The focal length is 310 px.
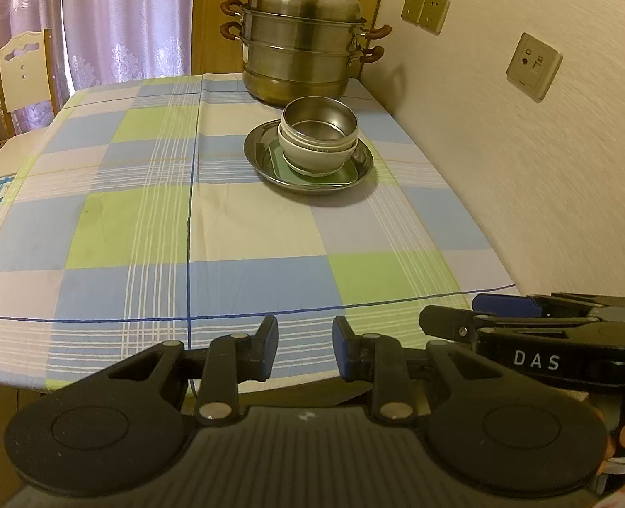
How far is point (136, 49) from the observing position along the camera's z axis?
1183 millimetres

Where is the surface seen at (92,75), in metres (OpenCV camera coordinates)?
(-1.232, -0.994, 1.186)

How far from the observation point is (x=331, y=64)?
1.832 feet

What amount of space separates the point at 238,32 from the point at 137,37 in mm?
1105

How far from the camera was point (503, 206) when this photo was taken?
43.8 cm

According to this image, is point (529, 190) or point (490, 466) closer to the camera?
point (490, 466)

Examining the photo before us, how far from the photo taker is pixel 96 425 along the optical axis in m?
0.046

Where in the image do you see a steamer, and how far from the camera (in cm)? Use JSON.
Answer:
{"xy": [302, 47], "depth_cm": 51.5}

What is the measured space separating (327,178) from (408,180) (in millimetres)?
161

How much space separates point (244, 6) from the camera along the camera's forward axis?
1.589 ft

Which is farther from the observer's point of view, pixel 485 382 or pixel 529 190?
pixel 529 190

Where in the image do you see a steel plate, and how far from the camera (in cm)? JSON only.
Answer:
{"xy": [260, 159], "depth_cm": 47.6}

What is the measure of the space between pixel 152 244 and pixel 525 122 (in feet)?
1.855

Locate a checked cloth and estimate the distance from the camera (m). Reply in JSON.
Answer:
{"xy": [190, 233], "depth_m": 0.381}

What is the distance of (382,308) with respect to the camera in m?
0.358

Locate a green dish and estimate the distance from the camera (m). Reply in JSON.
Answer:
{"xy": [281, 167], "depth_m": 0.491}

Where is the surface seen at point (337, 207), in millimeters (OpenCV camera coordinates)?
(38, -69, 456)

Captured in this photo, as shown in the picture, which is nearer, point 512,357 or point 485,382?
point 485,382

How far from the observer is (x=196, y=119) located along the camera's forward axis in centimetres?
56.2

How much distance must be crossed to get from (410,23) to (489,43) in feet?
0.910

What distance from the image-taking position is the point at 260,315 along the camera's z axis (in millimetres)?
328
